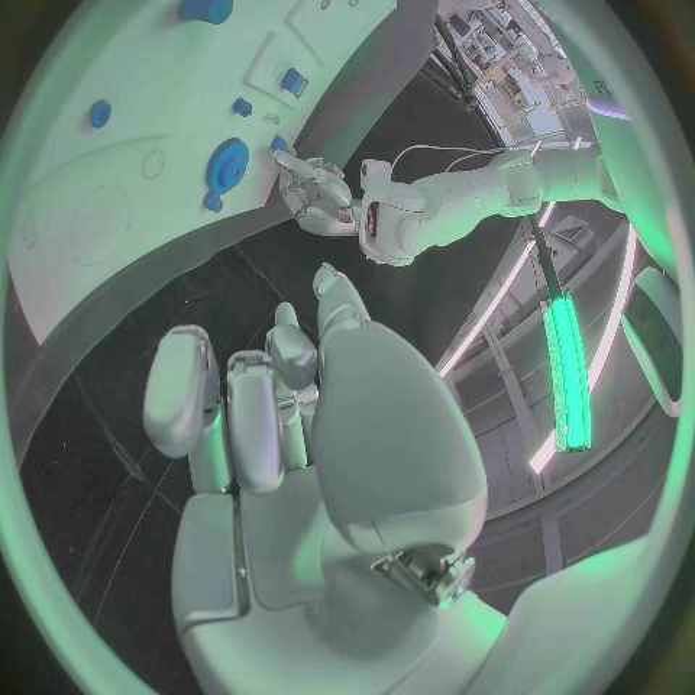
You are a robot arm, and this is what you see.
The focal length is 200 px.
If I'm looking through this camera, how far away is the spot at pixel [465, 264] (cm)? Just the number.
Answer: 111
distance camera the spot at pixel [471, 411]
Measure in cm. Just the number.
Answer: 241
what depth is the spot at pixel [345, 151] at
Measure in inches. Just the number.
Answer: 20
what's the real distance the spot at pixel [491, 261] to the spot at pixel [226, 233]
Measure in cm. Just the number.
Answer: 155
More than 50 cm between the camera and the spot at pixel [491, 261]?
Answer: yes
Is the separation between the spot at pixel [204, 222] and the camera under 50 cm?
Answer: yes
